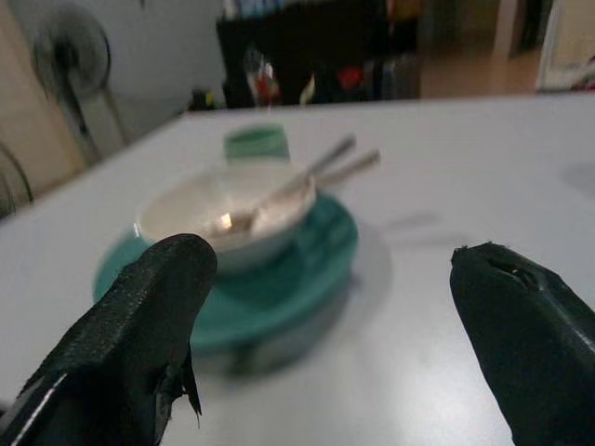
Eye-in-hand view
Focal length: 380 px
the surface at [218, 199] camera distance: 15.0 inches
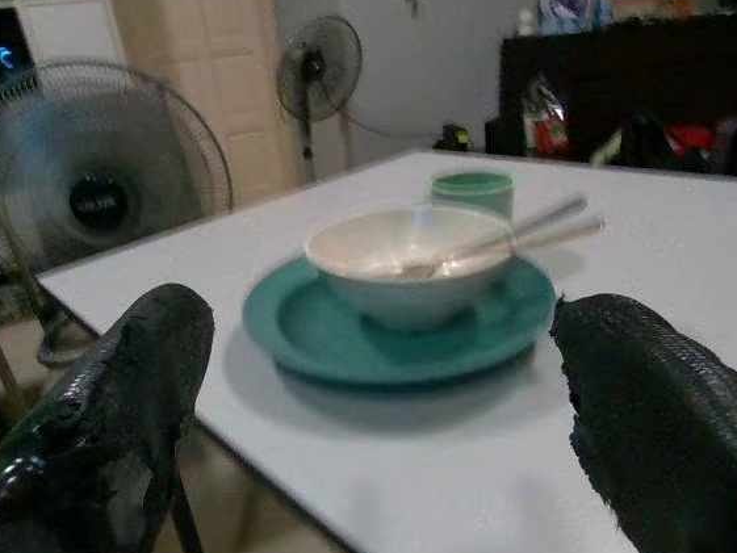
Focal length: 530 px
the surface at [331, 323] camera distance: 15.7 inches
